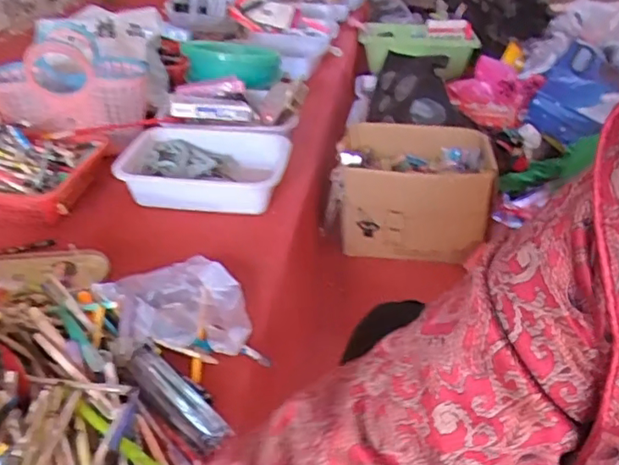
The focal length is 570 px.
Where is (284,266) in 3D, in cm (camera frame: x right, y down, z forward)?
(-4.5, 6.2, 106.6)

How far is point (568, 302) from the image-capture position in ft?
0.660

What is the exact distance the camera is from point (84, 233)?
102.5 cm

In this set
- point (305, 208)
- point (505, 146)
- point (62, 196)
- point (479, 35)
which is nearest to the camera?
point (62, 196)

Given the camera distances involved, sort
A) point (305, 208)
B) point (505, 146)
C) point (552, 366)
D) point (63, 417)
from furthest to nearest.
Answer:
1. point (505, 146)
2. point (305, 208)
3. point (63, 417)
4. point (552, 366)

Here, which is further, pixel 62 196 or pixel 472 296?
pixel 62 196

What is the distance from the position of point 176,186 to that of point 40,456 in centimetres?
50.6

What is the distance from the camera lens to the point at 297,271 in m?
1.088

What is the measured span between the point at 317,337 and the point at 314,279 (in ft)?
0.369

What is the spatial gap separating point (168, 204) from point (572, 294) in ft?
2.968

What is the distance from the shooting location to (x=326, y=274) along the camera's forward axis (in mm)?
1123

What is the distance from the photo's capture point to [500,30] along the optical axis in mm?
2181

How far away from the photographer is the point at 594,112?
140.5 cm

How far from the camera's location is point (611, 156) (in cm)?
17.3

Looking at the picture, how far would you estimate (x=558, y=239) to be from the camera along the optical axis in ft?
0.678

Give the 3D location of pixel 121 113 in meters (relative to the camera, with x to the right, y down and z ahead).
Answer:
(-0.391, -0.248, 1.202)

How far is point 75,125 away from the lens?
3.821 feet

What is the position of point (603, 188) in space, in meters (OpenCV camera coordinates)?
(0.093, -0.014, 0.174)

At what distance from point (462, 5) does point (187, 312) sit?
6.314ft

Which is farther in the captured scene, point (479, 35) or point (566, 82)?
point (479, 35)

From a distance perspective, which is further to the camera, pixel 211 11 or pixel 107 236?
pixel 211 11

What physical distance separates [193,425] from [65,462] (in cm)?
12.8

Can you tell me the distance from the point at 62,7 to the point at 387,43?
131.2cm
